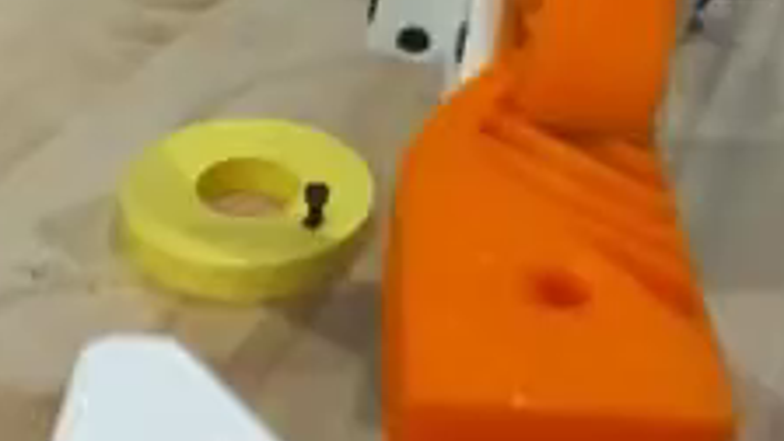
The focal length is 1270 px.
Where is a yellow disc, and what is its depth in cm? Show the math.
Pixel: (225, 194)
Edges: (120, 210), (369, 210)
Span in pixels = 369 - 120 = 249 px
Real span ≈ 8.5 cm
Distance from the camera = focal length × real span / span in pixels = 1270 × 8.5 / 249 = 43.4 cm
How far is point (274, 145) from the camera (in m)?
0.473
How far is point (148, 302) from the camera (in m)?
0.423
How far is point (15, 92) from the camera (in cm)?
52.2
